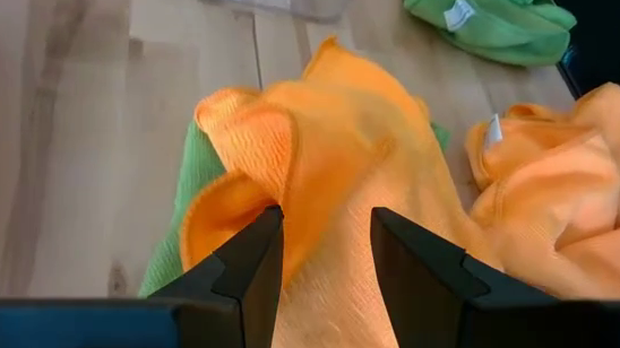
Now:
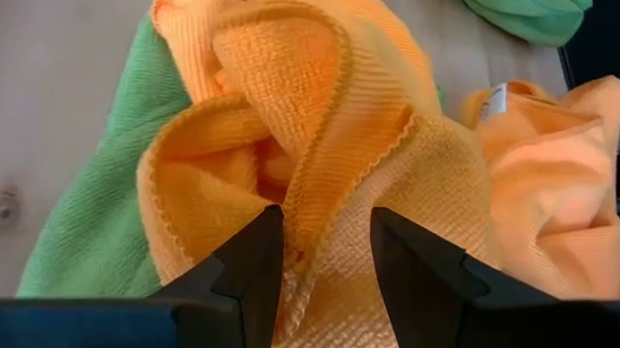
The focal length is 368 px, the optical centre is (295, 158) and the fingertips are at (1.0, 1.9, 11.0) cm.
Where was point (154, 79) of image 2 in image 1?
[203, 166]
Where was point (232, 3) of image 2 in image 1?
[248, 101]
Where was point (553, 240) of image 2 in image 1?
[577, 246]
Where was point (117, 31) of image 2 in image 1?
[173, 134]
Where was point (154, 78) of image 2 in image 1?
[202, 165]
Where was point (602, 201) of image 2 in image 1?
[618, 203]
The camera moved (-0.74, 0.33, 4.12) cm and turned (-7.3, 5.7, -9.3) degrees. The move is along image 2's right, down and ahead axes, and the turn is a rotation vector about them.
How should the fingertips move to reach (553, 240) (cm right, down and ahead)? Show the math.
In image 1: (577, 246)
Lens distortion: small
With the camera's turn undone = (577, 246) rotated by (7.3, -5.7, 9.3) degrees = (504, 231)
Disparity in x = 504 - 553 = -49 px
Pixels from centre = 504 - 295 = 209 px
Depth = (focal length × move right - pixels from centre × move ahead) / disparity = (368 × (-0.74) - 209 × 4.12) / (-49) = (-272.32 - 861.08) / (-49) = -1133.4 / (-49) = 23.1 cm
Right of the camera ≈ 16.4 cm
Down from the camera ≈ 5.2 cm
Offset = (right, down, depth) - fingertips = (16.4, 5.2, 23.1) - (1.0, 1.9, 11.0) = (15.4, 3.3, 12.1) cm
Between the fingers? no
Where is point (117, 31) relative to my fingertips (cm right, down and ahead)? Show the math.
In image 1: (173, 134)
Lens distortion: small
With the camera's turn undone = (173, 134) rotated by (7.3, -5.7, 9.3) degrees = (138, 61)
Disparity in y = 61 - 31 = 30 px
Pixels from centre = 61 - 158 = -97 px
Depth = (focal length × move down - pixels from centre × move ahead) / disparity = (368 × 0.33 - (-97) × 4.12) / 30 = (121.44 - (-399.64)) / 30 = 521.08 / 30 = 17.4 cm
Right of the camera = (x - centre x) × depth / focal length = (117 - 295) × 17.4 / 368 = -8.4 cm
Down from the camera = (y - centre y) × depth / focal length = (31 - 158) × 17.4 / 368 = -6.0 cm
Offset = (right, down, depth) - fingertips = (-8.4, -6.0, 17.4) - (1.0, 1.9, 11.0) = (-9.4, -7.9, 6.4) cm
Between the fingers? no
